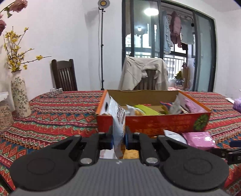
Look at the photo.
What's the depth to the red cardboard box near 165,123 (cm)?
25.4 centimetres

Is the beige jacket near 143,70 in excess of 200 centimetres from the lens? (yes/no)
no

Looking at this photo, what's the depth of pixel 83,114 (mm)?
397 millimetres

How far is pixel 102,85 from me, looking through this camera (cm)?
181.0 centimetres

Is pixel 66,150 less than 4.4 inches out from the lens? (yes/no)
yes

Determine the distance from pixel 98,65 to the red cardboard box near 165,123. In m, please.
1.799 metres

